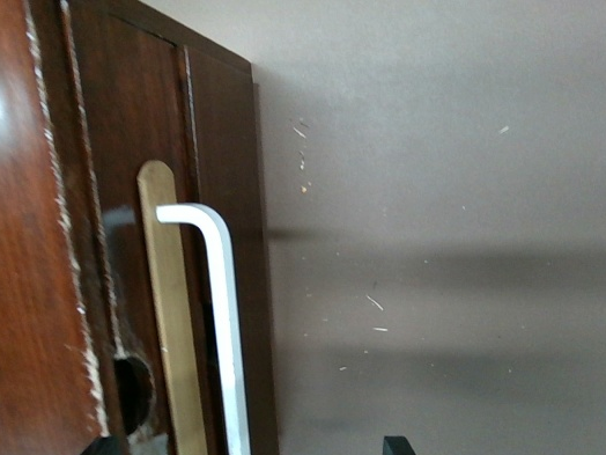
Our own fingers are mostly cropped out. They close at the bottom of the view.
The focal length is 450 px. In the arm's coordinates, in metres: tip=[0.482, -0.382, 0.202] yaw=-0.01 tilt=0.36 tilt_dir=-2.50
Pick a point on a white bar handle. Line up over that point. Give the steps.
White bar handle: at (229, 347)
Where the gripper would land: (343, 283)
Gap right in the image ≈ -0.031 m
Gap up in the image ≈ 0.014 m (as if seen from straight overhead; perspective puts the point's pixel below the landing spot)
Image right, in the arm's axes = (cos(yaw), sin(yaw)) = (cos(-0.01), sin(-0.01)) = (1.000, -0.010)
Image up, in the arm's axes = (-sin(yaw), cos(yaw)) = (0.010, 1.000)
Move = gap right × image right + gap up × image up = -0.031 × (1.000, -0.010) + 0.014 × (0.010, 1.000) = (-0.031, 0.014) m
Goal = tip + move = (0.482, -0.382) + (-0.031, 0.014) = (0.451, -0.368) m
Distance to move = √((-0.031)² + 0.014²) = 0.034 m
Already lined up (within 0.02 m)? 0.034 ≥ 0.02, so no
